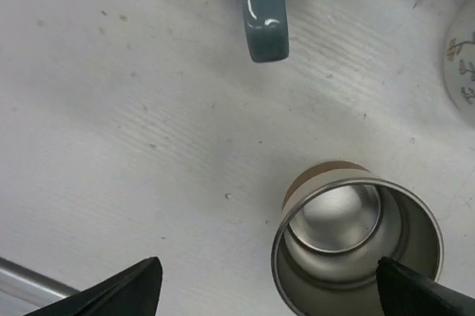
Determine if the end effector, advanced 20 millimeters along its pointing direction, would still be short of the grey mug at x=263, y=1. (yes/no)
Yes.
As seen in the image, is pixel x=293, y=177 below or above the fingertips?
Above.
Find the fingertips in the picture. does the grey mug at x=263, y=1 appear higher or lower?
Higher.
